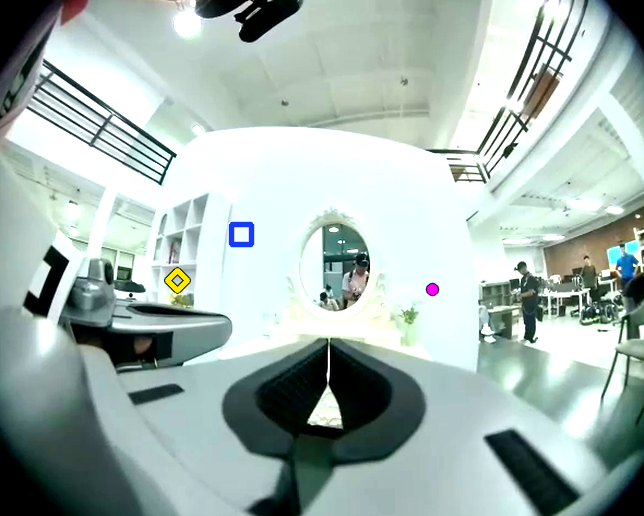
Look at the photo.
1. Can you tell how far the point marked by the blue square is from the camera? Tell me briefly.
Roughly 1.29 m from the viewpoint.
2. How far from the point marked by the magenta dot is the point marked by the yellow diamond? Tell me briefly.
About 2.16 m.
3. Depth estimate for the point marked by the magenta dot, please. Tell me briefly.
About 0.83 m from the camera.
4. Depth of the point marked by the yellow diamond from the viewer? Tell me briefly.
Looks like 1.35 m.
